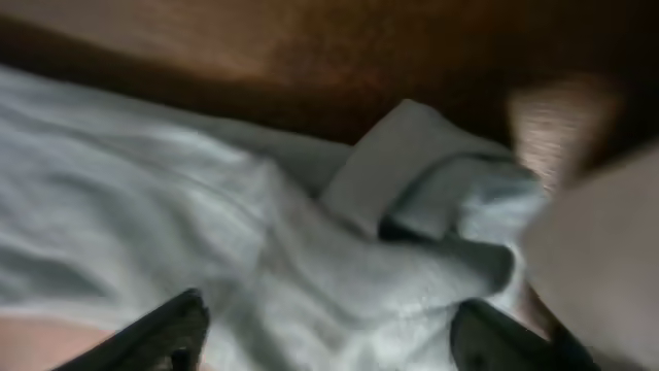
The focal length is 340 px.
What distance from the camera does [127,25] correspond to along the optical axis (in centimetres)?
8.8

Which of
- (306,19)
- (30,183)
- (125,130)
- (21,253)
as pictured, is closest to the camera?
(306,19)

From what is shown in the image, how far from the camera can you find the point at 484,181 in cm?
7.7

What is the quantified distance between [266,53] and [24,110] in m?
0.092

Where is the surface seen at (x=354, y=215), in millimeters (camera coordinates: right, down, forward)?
(8, 8, 91)

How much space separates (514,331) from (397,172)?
42mm

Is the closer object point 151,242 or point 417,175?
point 417,175

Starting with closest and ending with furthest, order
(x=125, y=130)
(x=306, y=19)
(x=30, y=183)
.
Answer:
(x=306, y=19) → (x=125, y=130) → (x=30, y=183)

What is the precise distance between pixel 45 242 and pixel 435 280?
171 millimetres

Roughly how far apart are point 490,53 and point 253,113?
6.1cm

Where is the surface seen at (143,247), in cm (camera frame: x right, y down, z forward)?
(-7.6, 2.6, 13.9)

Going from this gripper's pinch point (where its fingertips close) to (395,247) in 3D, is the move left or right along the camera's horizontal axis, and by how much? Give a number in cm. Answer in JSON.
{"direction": "right", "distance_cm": 1.9}

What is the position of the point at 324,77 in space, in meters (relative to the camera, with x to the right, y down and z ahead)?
(0.000, -0.027, 0.084)

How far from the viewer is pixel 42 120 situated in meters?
0.113

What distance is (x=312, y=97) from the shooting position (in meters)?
0.088

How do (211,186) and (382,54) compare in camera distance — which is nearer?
(382,54)

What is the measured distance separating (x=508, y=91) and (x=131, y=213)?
0.438 feet

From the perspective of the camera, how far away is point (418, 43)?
74mm

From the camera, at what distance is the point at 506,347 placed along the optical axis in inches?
2.59

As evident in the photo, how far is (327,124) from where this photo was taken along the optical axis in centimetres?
9.1

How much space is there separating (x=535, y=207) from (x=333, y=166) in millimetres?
53

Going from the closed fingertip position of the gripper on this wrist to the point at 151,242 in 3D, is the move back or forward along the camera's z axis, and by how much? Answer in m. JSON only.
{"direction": "forward", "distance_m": 0.041}

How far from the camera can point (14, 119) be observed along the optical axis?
115 mm

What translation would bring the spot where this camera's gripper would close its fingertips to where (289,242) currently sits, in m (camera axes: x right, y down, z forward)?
(-0.011, -0.016, 0.012)

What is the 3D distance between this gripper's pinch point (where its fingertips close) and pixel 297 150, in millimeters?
45

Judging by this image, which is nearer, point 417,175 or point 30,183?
point 417,175

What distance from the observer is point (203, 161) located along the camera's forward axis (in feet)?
0.347
